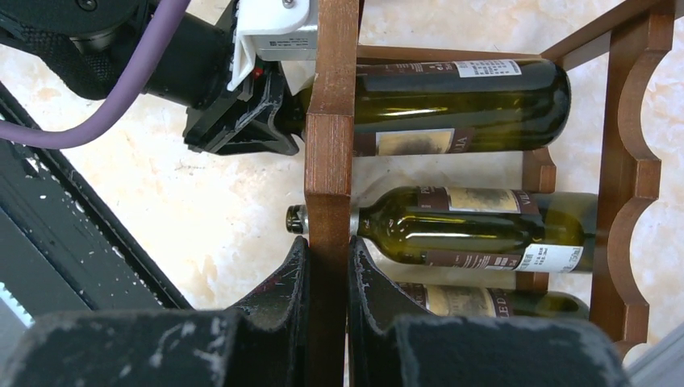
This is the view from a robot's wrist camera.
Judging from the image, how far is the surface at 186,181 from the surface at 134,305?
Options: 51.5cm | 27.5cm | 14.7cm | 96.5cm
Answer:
14.7cm
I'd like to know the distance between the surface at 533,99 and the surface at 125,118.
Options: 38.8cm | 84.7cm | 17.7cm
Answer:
38.8cm
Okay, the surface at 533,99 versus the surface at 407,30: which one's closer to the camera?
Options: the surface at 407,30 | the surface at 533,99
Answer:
the surface at 533,99
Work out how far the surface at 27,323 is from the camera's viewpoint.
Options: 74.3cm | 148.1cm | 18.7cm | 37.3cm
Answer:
37.3cm
